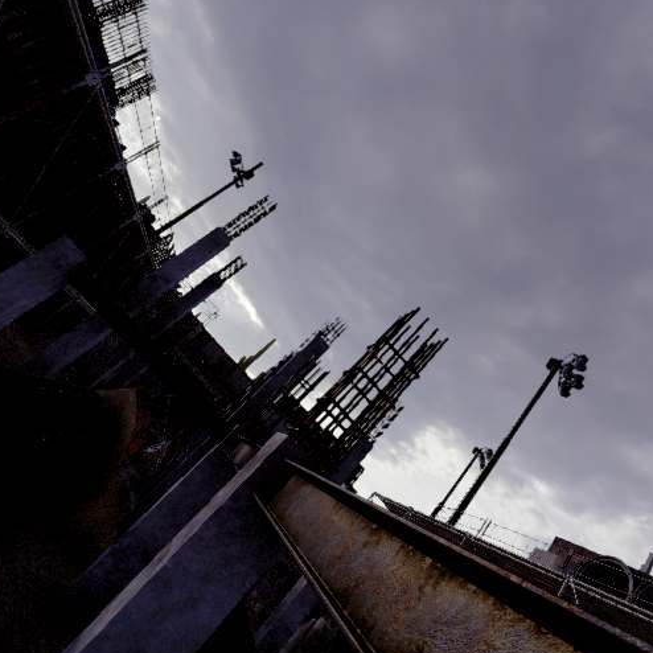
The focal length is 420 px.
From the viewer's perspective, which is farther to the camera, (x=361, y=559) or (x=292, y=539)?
(x=292, y=539)

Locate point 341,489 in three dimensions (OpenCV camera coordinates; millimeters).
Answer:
(82, 811, 2214)

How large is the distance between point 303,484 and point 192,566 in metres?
1.04

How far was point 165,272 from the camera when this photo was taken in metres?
13.5

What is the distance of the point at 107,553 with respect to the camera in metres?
7.56

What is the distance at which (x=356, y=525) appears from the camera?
215 cm

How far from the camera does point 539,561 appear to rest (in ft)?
57.4

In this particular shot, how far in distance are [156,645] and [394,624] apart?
265 centimetres

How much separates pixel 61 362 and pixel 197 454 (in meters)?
4.62

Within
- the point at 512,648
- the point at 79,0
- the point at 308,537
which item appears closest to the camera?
the point at 512,648

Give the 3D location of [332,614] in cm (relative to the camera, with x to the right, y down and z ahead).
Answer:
(2, 91, 144)

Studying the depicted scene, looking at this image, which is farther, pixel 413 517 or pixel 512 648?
pixel 413 517

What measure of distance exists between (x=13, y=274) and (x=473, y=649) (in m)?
9.29

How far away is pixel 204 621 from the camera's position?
3358mm

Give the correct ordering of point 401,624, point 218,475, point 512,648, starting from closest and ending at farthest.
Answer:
point 512,648 → point 401,624 → point 218,475

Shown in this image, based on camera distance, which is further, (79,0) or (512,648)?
(79,0)

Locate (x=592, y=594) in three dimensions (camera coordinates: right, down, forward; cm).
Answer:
(570, 565, 936)

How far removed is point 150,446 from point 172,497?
29.0 meters

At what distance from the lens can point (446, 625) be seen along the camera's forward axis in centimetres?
126

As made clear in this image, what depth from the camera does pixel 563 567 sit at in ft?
41.8

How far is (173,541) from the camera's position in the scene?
3.82 metres

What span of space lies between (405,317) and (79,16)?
985 cm

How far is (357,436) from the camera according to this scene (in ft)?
13.6
